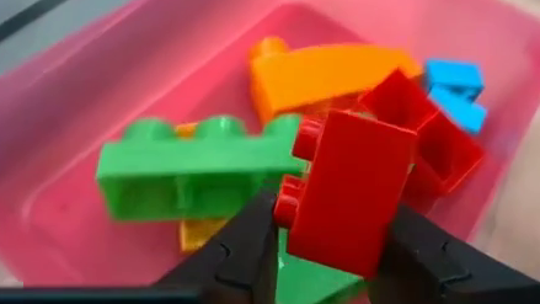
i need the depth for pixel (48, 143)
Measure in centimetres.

19.4cm

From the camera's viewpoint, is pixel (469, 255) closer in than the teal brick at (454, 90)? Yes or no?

yes

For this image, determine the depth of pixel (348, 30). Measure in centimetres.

28.3cm

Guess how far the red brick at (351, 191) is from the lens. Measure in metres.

0.081m

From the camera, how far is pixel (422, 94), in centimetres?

18.8cm

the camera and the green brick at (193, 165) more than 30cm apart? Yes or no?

no

